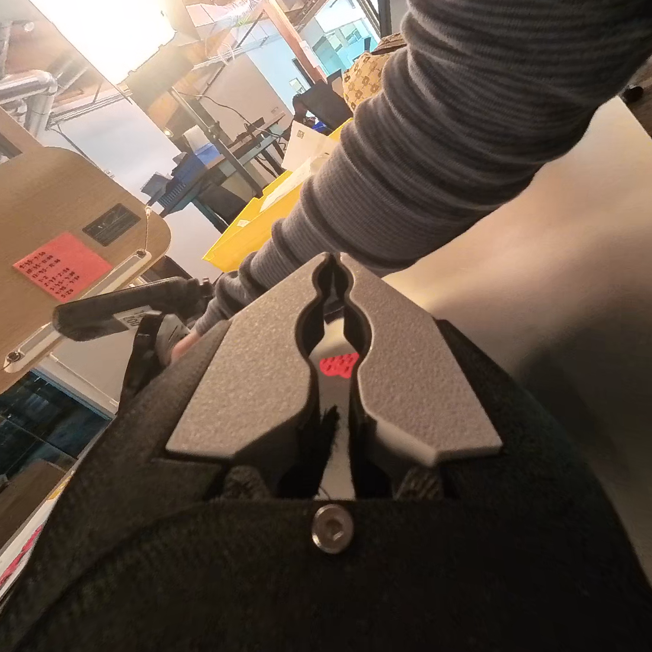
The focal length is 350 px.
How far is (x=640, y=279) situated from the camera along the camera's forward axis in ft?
0.505

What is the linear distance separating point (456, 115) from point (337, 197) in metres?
0.077

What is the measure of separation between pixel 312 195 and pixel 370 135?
0.055 meters

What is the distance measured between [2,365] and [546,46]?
0.576 metres

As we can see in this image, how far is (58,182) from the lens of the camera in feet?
1.660

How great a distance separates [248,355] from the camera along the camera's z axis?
3.41 inches

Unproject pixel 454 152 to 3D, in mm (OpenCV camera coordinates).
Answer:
(62, -85, 159)

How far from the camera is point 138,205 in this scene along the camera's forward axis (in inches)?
21.49

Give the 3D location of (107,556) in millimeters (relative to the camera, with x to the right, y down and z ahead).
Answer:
(-31, 32, 55)

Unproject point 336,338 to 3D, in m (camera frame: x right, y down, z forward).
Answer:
(0.010, 0.008, 0.305)

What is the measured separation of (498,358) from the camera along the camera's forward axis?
17.8 centimetres

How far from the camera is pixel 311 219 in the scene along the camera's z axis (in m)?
0.213

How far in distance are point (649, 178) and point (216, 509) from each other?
27.2 centimetres

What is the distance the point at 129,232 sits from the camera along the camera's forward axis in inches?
20.86

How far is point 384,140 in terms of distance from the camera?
0.173 m

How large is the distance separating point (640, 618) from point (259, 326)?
0.084 meters

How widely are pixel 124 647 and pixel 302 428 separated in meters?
0.037

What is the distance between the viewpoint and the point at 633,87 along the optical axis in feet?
4.542
